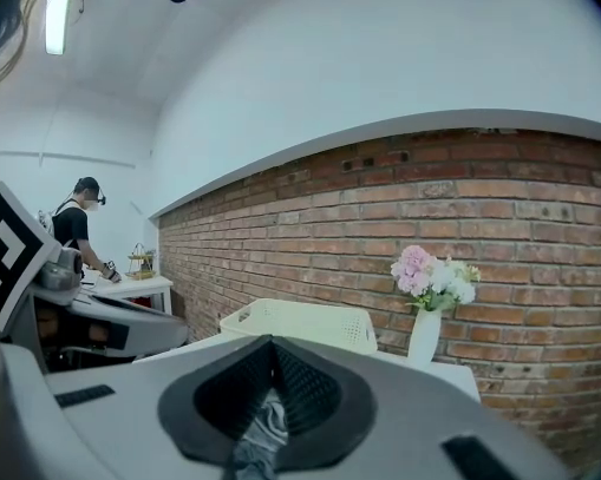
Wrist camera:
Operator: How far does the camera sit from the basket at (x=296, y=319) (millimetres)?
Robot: Estimated at 557 millimetres.
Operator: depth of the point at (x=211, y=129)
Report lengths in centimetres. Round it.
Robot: It's about 88 centimetres away.
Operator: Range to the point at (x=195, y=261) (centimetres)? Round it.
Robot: Maybe 122 centimetres.
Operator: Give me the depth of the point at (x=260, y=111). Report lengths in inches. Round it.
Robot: The camera is 26 inches from the point at (x=260, y=111).
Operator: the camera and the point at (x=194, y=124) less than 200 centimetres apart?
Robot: yes
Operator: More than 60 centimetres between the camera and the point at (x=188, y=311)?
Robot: yes
